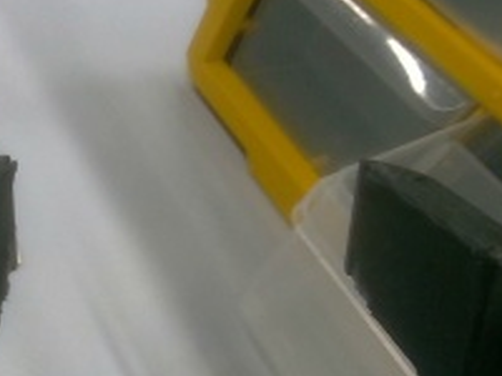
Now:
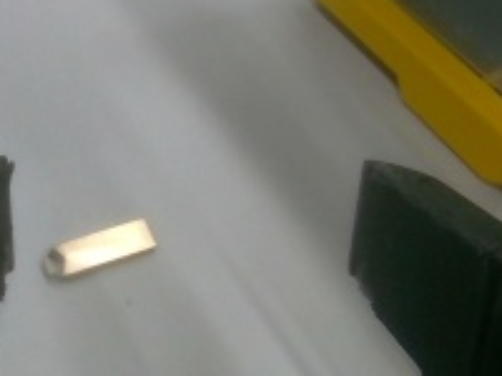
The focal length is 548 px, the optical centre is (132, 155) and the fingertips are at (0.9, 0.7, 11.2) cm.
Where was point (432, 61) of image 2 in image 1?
[272, 143]
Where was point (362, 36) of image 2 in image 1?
[224, 116]
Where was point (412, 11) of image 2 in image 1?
[263, 101]
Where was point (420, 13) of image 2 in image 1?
[269, 104]
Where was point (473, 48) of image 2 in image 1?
[306, 138]
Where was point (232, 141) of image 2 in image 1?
[104, 188]
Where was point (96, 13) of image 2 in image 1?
[5, 68]
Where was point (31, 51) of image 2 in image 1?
out of view
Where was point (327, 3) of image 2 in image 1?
[200, 86]
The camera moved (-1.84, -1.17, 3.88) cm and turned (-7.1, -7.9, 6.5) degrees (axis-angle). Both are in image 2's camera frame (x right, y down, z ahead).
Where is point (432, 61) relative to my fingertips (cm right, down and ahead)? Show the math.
Match in image 1: (272, 143)
Lens distortion: small
With the camera's turn undone = (272, 143) rotated by (7.1, 7.9, -6.5) degrees = (352, 51)
Disparity in x = 352 − 432 = -80 px
Pixels from centre = 352 − 132 = 220 px
Depth = (focal length × move right − pixels from centre × move ahead) / disparity = (548 × (-1.84) − 220 × 3.88) / (-80) = (-1008.32 − 853.6) / (-80) = -1861.92 / (-80) = 23.3 cm
Right of the camera ≈ 13.0 cm
Down from the camera ≈ -4.0 cm
From the fingertips = (right, down, depth) − fingertips = (13.0, -4.0, 23.3) − (0.9, 0.7, 11.2) = (12.1, -4.7, 12.1) cm
Between the fingers? no
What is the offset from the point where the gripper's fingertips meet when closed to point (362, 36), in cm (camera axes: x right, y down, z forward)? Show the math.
Match in image 1: (224, 116)
Lens distortion: small
With the camera's turn undone = (224, 116) rotated by (7.1, 7.9, -6.5) degrees = (297, 29)
Disparity in x = 297 − 362 = -65 px
Pixels from centre = 297 − 132 = 165 px
Depth = (focal length × move right − pixels from centre × move ahead) / disparity = (548 × (-1.84) − 165 × 3.88) / (-65) = (-1008.32 − 640.2) / (-65) = -1648.52 / (-65) = 25.4 cm
Right of the camera ≈ 10.8 cm
Down from the camera ≈ -5.6 cm
From the fingertips = (right, down, depth) − fingertips = (10.8, -5.6, 25.4) − (0.9, 0.7, 11.2) = (9.9, -6.3, 14.2) cm
Between the fingers? no
